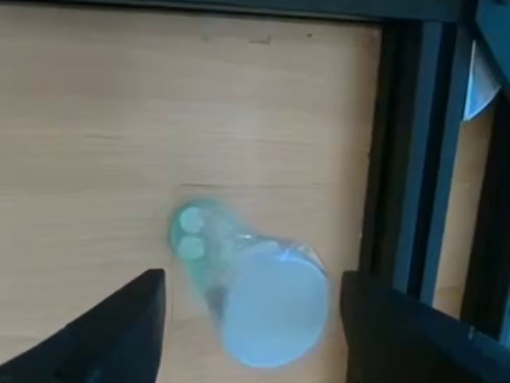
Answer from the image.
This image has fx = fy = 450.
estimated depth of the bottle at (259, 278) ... 92 mm
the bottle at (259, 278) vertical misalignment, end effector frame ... up by 11 mm
